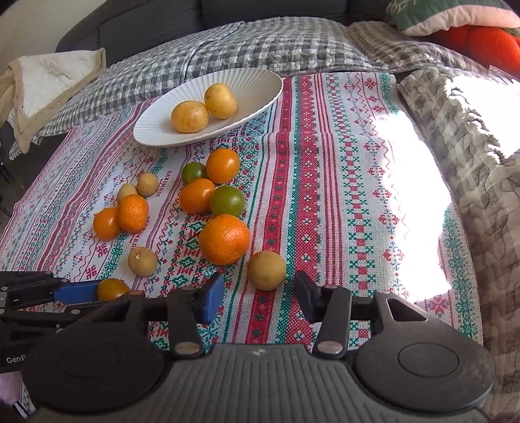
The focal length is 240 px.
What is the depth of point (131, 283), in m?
0.191
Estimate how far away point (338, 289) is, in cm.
9.7
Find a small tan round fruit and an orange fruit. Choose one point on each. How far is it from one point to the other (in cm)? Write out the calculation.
Small tan round fruit: at (266, 266), depth ≈ 15.4 cm
Orange fruit: at (224, 238), depth ≈ 16.1 cm
Offset across the image ≈ 3.3 cm
Depth offset = 16.1 - 15.4 = 0.7 cm
Straight-line distance = √(offset across the image² + depth offset²) = √(3.3² + 0.7²) = 3.4 cm
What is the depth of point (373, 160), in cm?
21.2
